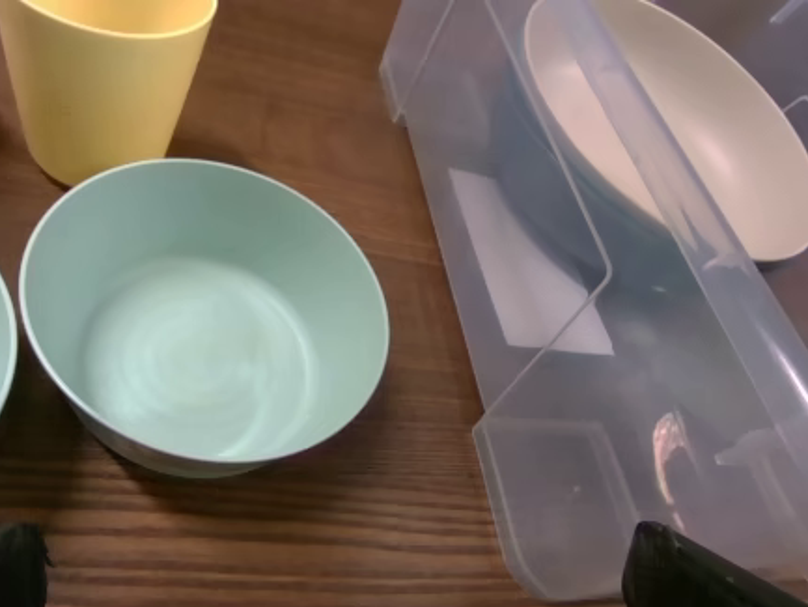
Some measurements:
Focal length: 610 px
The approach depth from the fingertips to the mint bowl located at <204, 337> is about 13.9 centimetres.
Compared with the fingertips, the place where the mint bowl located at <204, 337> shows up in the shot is higher.
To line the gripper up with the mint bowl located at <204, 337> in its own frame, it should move 5.2 centimetres to the left and 3.1 centimetres down.
